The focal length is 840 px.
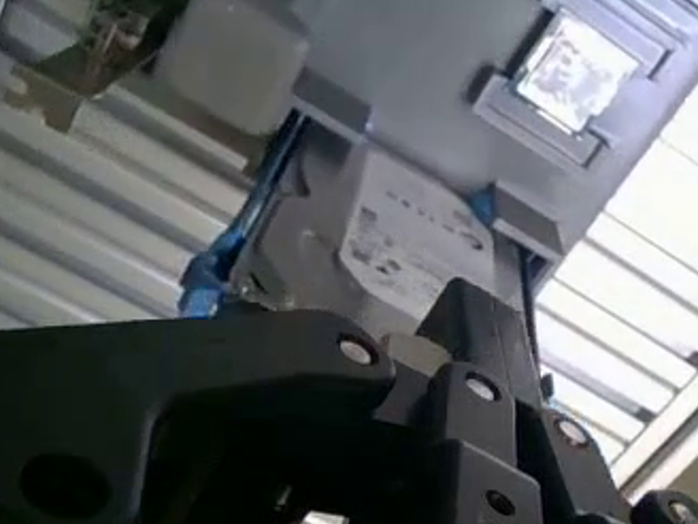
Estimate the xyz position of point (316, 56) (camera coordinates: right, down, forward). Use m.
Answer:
(-0.012, -0.080, 0.344)

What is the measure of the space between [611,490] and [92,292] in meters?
0.340

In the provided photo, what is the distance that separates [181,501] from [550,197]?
28.7 centimetres

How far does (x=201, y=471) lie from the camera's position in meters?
0.096

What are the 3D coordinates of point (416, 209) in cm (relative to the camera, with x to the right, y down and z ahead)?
(2.6, -1.9, 31.8)

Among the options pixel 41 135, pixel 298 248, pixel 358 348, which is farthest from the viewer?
pixel 41 135

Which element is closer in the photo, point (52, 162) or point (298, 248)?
point (298, 248)

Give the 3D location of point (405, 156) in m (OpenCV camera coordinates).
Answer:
(0.024, -0.043, 0.356)

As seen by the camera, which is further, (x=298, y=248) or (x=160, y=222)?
(x=160, y=222)

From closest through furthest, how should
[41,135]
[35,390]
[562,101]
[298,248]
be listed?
[35,390]
[298,248]
[562,101]
[41,135]

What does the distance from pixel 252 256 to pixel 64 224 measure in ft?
0.613

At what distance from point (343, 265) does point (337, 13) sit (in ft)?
0.402

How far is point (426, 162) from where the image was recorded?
0.356 m

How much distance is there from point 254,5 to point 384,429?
0.130 metres

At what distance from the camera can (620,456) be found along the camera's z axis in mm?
420

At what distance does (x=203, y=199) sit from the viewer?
0.385 metres

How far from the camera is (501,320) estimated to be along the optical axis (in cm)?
14.8

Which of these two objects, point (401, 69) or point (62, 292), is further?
point (62, 292)

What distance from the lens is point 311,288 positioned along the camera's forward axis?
24.1 cm

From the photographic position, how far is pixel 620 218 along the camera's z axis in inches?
14.42

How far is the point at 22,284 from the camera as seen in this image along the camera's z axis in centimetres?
41.4

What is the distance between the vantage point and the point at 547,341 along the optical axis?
1.303ft

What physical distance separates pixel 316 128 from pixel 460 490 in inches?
10.04
